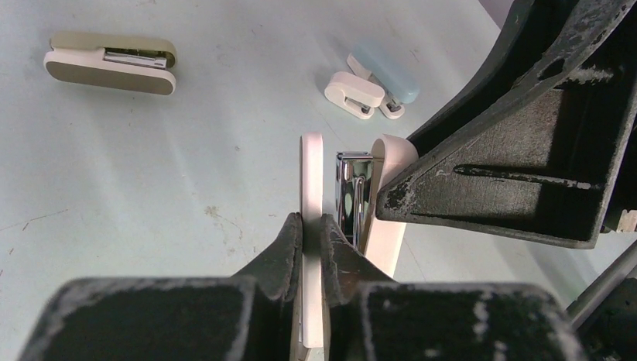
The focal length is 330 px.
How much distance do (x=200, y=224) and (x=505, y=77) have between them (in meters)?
0.254

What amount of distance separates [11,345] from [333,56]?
0.416 meters

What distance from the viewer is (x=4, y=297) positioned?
0.231m

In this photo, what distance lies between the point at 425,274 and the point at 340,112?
20.8cm

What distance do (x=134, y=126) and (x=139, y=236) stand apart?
106 millimetres

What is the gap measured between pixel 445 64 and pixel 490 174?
44.5 cm

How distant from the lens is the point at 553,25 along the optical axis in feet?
0.483

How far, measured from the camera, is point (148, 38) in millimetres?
324

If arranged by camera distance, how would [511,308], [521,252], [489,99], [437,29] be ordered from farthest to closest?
[437,29] → [521,252] → [489,99] → [511,308]

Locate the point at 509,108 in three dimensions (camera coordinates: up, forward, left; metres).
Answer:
(0.025, 0.118, -0.068)

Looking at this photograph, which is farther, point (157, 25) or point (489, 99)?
point (157, 25)

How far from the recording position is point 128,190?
0.940ft

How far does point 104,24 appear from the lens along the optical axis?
0.342m

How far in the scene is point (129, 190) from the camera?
286 mm

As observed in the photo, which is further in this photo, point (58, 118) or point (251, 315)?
point (58, 118)

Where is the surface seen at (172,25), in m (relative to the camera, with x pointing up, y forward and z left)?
(0.173, 0.371, 0.163)

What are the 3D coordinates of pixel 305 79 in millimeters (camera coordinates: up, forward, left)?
(123, 405, 16)

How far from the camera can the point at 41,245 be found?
24.9 centimetres

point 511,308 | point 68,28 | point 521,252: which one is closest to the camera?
point 511,308

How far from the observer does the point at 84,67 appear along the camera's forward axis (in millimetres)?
292

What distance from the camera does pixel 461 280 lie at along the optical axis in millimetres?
366

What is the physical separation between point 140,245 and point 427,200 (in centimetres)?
24.1

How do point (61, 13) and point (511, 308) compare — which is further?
point (61, 13)
